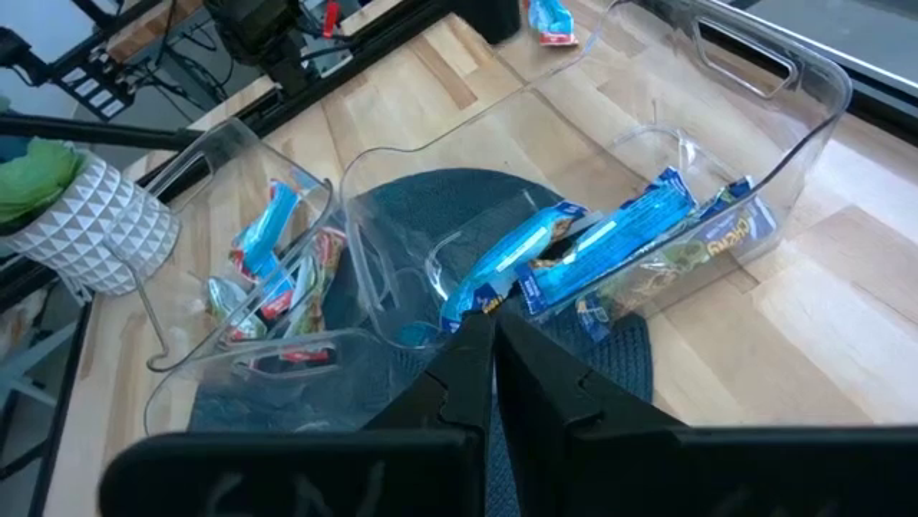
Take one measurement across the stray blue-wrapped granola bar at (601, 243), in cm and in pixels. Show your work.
Real size ≈ 12.9 cm
Endpoints: (524, 294), (686, 188)
Size in the image = √((686 − 524)² + (294 − 188)²) = 194 px
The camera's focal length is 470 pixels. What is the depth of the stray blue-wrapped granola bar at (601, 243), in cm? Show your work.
Depth = focal length × real size ÷ size in the image = 470 × 12.9 ÷ 194 = 31.3 cm
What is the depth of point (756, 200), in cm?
29.0
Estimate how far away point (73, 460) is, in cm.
43.8
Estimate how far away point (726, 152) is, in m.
0.334
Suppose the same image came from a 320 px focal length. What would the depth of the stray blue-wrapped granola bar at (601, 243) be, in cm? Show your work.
Depth = focal length × real size ÷ size in the image = 320 × 12.9 ÷ 194 = 21.3 cm
